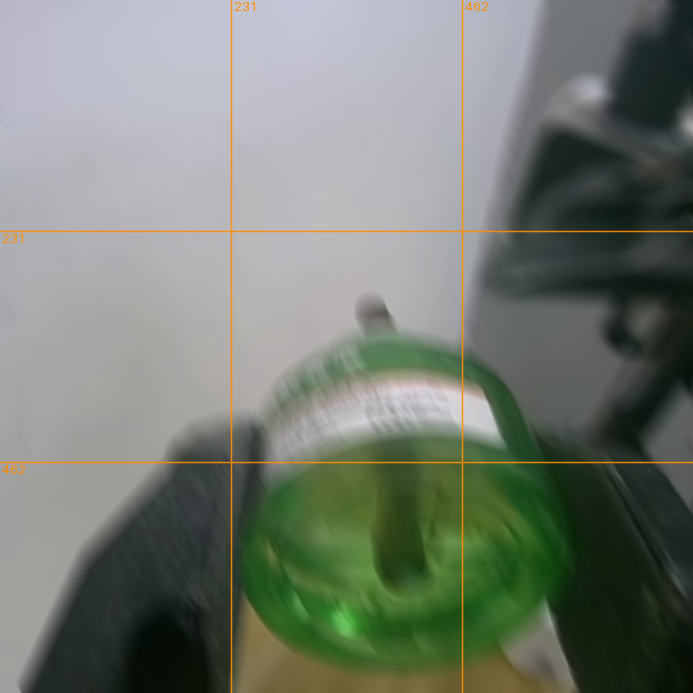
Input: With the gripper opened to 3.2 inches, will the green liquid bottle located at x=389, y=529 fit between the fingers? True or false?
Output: true
